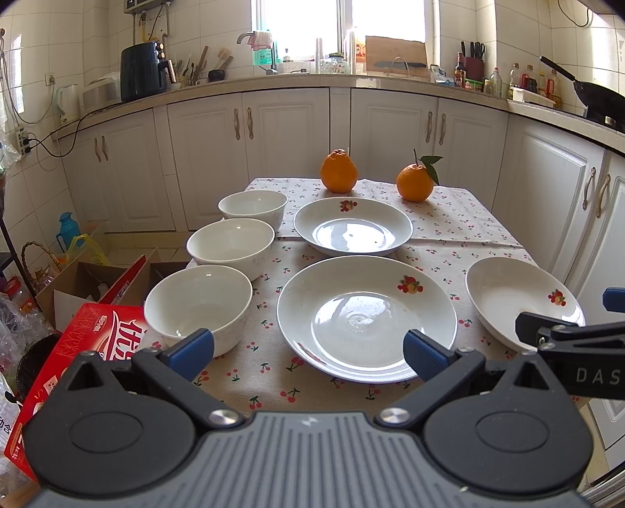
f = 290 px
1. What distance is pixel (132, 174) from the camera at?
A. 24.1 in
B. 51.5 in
B. 51.5 in
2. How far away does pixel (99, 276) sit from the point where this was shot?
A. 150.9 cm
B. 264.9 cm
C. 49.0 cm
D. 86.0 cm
D. 86.0 cm
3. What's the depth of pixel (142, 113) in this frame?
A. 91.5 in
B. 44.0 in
B. 44.0 in
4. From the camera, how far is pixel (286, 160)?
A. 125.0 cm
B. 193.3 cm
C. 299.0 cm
A. 125.0 cm
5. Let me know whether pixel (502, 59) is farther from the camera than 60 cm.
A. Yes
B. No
A. Yes
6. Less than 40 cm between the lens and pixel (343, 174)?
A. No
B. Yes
A. No
